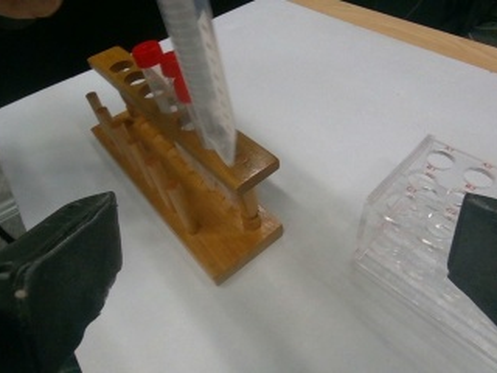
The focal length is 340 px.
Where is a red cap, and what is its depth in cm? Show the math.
Location: (146, 52)
Opposite edges: (136, 59), (160, 49)
Size in pixels = √((160 - 136)² + (59 - 49)²) = 26 px
Physical size ≈ 1.8 cm
Depth = focal length · physical size / size in pixels = 340 · 1.8 / 26 = 23.5 cm
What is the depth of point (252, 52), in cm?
48.2
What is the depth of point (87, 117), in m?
0.416
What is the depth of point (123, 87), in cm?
29.0
